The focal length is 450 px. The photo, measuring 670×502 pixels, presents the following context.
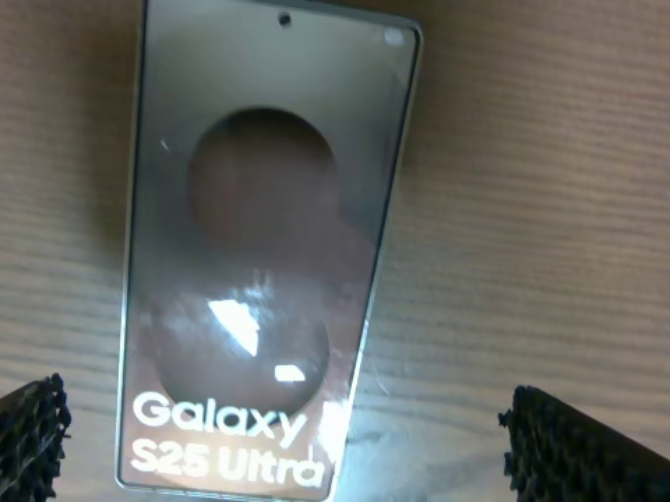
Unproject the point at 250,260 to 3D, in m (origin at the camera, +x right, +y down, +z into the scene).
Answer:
(-0.026, 0.003, 0.139)

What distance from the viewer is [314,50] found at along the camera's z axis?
4.95 inches

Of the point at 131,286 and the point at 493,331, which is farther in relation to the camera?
the point at 493,331

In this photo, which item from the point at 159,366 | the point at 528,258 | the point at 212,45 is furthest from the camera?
the point at 528,258

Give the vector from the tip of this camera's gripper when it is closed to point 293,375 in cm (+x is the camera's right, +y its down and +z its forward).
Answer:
(-0.5, 0.8, 5.6)

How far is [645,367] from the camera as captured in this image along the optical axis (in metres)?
0.18

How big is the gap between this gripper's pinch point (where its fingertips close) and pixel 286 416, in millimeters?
64

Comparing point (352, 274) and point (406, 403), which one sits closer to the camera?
point (352, 274)

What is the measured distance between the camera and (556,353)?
0.17 m

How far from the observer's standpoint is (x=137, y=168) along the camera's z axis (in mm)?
128

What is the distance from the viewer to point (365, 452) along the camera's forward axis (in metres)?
0.17

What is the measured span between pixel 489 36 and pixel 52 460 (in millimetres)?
160

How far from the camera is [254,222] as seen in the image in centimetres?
13.7

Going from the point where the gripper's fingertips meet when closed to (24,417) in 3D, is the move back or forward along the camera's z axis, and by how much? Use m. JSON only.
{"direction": "back", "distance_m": 0.018}

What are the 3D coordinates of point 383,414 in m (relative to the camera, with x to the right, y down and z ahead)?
(0.018, 0.061, 0.171)

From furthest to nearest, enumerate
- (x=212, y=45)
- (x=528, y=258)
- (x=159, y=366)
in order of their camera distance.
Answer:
(x=528, y=258)
(x=159, y=366)
(x=212, y=45)

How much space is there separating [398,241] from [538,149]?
5.4cm

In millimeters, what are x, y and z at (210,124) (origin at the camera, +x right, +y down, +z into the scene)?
(-36, -36, 127)

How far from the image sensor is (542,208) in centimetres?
16.0

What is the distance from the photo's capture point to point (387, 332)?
16.2 centimetres

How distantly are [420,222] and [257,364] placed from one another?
7.2 centimetres

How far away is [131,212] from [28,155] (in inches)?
1.45

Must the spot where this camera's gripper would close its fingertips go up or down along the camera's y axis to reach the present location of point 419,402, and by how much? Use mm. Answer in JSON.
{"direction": "down", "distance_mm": 23}

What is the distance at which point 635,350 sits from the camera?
0.590ft

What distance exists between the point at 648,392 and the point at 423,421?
0.295ft

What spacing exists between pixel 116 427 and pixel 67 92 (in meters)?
0.11

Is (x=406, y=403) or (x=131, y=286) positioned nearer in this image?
(x=131, y=286)
